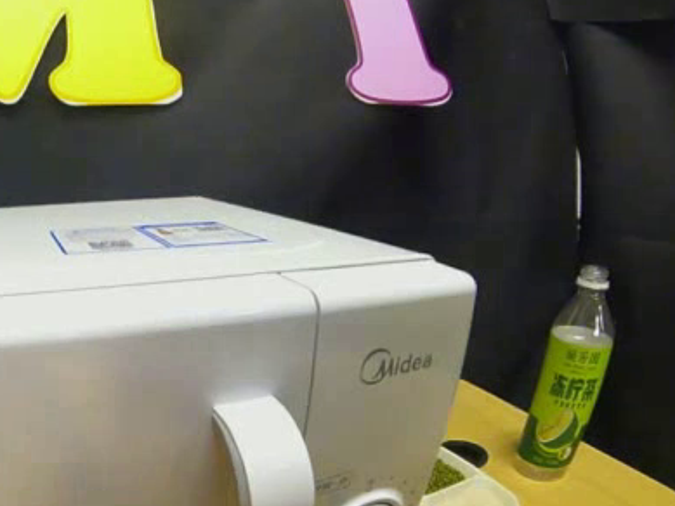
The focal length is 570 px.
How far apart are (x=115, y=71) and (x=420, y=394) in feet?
1.64

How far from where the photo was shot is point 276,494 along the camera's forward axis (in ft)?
0.45

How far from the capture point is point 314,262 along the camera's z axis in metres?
0.20

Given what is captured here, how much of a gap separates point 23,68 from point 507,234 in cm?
68.9

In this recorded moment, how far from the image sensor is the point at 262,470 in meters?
0.14

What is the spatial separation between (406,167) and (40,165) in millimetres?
466

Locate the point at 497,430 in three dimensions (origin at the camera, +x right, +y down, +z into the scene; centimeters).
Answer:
(19.2, 20.9, 57.5)

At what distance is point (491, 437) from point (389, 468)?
1.319ft

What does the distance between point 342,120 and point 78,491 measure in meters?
0.63

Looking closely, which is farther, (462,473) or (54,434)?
(462,473)

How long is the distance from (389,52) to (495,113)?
0.636 ft

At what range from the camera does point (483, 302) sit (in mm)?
809

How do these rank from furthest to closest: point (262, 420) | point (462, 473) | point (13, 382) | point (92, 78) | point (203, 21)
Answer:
point (203, 21) > point (92, 78) > point (462, 473) > point (262, 420) > point (13, 382)

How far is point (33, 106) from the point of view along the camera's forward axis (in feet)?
1.58

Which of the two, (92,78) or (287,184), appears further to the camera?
(287,184)

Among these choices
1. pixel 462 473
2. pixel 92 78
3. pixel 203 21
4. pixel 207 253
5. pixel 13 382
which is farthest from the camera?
pixel 203 21

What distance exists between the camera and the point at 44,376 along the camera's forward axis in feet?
0.39

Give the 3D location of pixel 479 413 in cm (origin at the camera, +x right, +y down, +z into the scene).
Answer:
(18.0, 20.1, 61.9)

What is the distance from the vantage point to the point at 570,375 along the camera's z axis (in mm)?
457

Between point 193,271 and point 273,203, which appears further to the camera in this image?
point 273,203

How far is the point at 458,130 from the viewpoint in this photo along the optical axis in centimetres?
77.5

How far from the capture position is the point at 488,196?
2.628 ft

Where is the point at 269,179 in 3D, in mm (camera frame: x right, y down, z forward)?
(-76, -97, 643)
